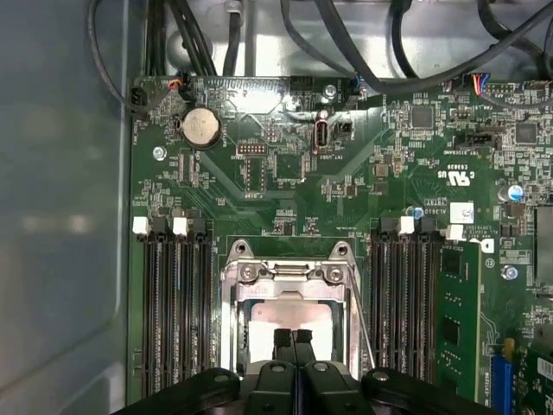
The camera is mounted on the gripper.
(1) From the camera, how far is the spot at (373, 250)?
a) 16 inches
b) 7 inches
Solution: b)
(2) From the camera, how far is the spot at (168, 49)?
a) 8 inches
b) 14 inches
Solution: a)
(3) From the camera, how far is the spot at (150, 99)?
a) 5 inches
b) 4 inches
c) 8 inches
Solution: c)
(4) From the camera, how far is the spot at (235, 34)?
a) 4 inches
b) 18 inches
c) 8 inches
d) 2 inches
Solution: c)
